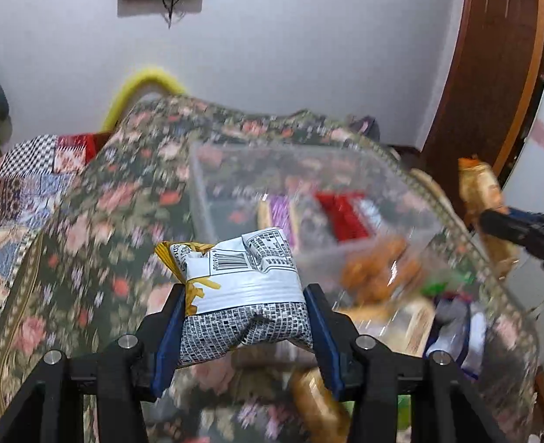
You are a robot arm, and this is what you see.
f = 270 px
### The point at x=302, y=22 or the point at x=131, y=272: which one is farther away from the camera? Return JSON.
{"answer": "point at x=302, y=22"}

### Can you estimate how far the point at x=131, y=272 is from the point at x=156, y=386? Give it in mm. No need to be exact. Return JSON.
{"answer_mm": 196}

### From the camera, how far is the point at x=70, y=302? Give it in mm. No need to be exact. Return JSON.
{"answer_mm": 223}

### If you measured straight from the point at x=70, y=302 to the point at x=203, y=217 with a ruler, what would you get? Give it in mm. No need to be exact. Return JSON.
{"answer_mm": 194}

### Estimate how far from the lens the point at x=156, y=386 is. Give it in mm. No need to be exact. Return JSON.
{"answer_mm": 58}

### Which one is closer to the lens, the point at x=256, y=257 or the point at x=203, y=217, in this image? Return JSON.
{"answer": "point at x=256, y=257"}

### What's the distance to the point at x=61, y=337 from the camera position? Give it in mm. No need to be exact. Return JSON.
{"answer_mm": 192}

